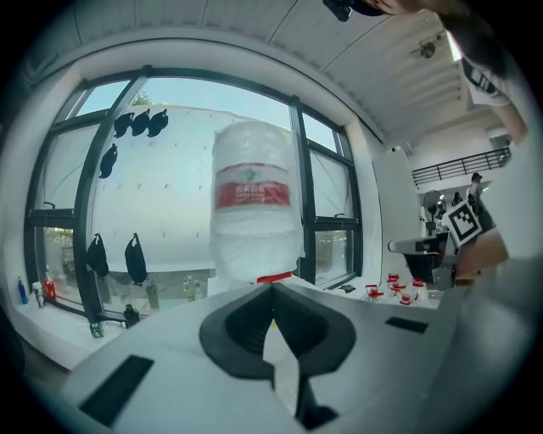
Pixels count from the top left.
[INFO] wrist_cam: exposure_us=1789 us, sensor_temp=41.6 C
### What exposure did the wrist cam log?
The logged exposure was 1789 us.

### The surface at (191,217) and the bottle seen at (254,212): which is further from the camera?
the surface at (191,217)

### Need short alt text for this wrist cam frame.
Fisheye view of a gripper and upside-down water bottle by a window

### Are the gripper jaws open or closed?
The jaw tips look closed or nearly closed.

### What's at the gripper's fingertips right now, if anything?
A large clear plastic bottle's red cap end

